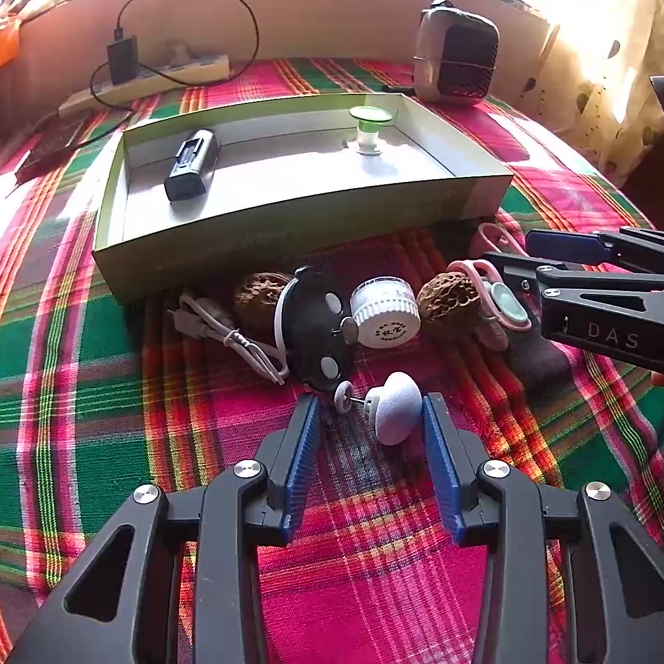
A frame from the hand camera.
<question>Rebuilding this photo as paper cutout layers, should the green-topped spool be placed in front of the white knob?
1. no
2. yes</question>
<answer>1. no</answer>
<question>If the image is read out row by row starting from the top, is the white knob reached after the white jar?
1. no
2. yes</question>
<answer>2. yes</answer>
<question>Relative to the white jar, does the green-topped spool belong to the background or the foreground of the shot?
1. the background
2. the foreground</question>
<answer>1. the background</answer>
